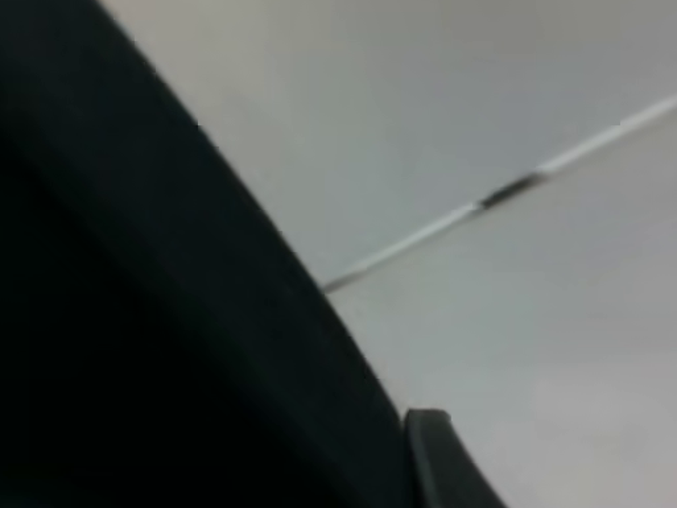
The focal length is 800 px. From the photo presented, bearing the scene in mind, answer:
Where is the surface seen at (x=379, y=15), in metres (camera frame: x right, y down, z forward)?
(0.021, -0.120, 0.407)

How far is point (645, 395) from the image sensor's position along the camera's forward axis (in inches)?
16.33

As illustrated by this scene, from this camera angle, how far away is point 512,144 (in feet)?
1.32

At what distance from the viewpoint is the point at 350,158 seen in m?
0.47

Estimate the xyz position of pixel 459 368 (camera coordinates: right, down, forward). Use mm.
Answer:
(76, 72, 499)

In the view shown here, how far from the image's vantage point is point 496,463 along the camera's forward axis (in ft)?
1.69

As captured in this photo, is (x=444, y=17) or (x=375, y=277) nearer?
(x=444, y=17)

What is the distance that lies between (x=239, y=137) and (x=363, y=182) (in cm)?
9.3

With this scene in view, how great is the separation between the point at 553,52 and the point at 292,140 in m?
0.18

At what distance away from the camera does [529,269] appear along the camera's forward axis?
429 millimetres

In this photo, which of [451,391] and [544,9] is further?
[451,391]

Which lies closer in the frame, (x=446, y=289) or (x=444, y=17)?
(x=444, y=17)

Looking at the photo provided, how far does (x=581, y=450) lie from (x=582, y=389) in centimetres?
4.7

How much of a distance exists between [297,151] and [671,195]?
22.1 cm

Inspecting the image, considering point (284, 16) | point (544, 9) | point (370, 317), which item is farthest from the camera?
point (370, 317)

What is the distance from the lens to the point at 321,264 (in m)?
0.53

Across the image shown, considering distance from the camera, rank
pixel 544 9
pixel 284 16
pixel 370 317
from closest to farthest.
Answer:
pixel 544 9, pixel 284 16, pixel 370 317

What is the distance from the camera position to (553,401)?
0.46 meters

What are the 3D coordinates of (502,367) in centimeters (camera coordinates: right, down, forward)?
(9.8, 6.8, 47.5)

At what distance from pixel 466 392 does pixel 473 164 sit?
0.524ft

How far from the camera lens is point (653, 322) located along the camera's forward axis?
1.289 feet

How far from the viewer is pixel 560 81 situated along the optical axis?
370 mm

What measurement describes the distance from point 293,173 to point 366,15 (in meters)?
0.12
